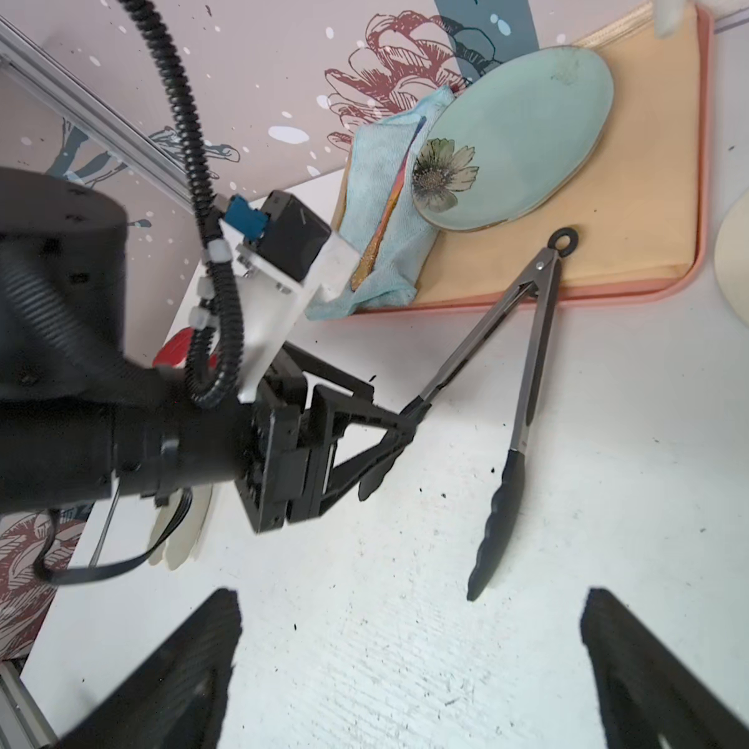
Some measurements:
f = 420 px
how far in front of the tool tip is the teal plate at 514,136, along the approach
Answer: About 39.6 centimeters
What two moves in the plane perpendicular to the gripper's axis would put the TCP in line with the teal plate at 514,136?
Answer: Right by 10.1 centimeters, up by 9.5 centimeters
